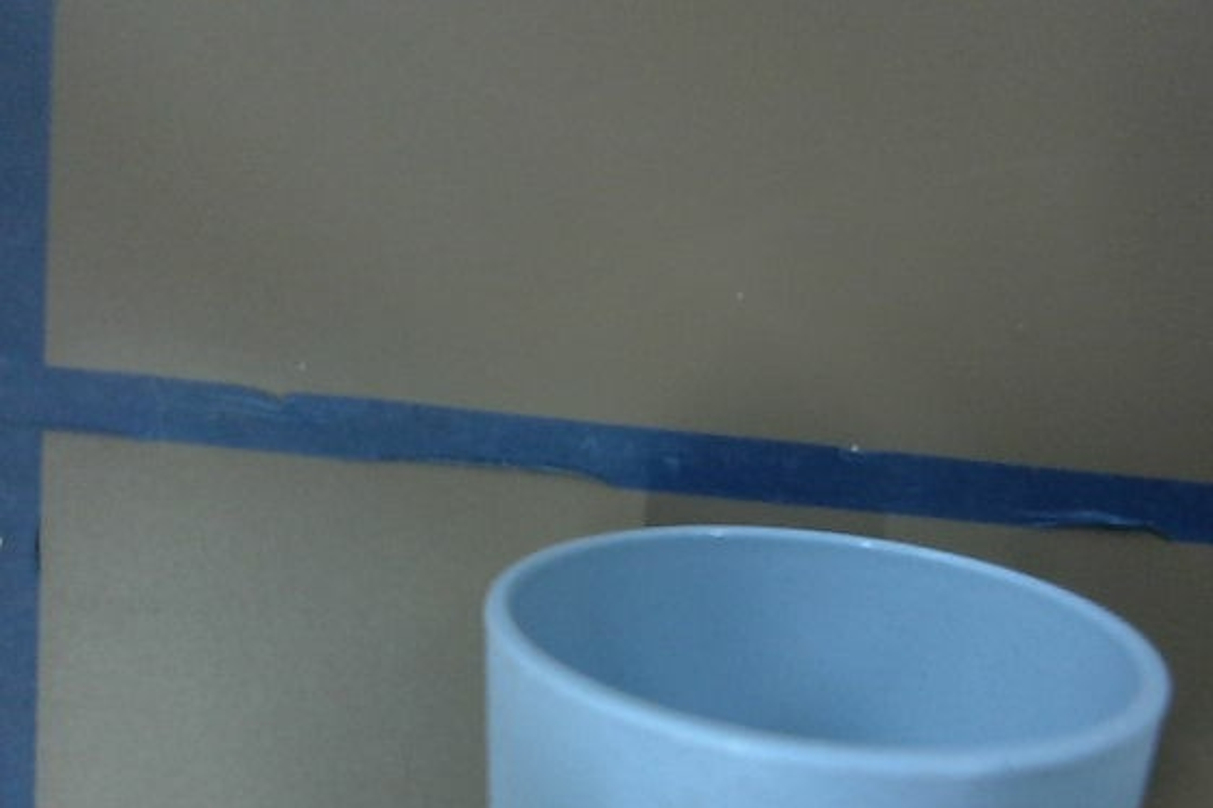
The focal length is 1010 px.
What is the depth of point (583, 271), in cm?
15.3
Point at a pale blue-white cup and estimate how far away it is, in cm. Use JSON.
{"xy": [819, 776], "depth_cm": 9.5}
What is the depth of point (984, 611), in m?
0.156
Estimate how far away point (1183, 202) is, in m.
0.156
